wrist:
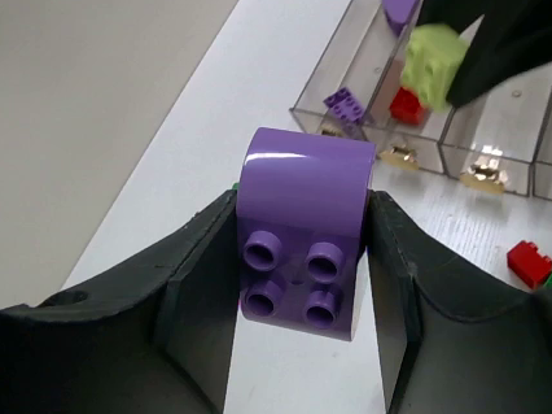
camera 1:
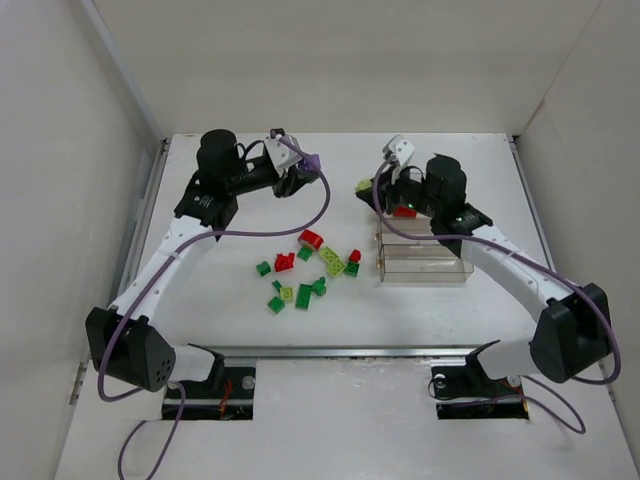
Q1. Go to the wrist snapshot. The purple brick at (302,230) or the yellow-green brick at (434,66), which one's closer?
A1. The purple brick.

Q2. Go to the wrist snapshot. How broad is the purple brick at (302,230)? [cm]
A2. About 3.1 cm.

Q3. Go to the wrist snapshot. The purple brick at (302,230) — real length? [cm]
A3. About 5.3 cm.

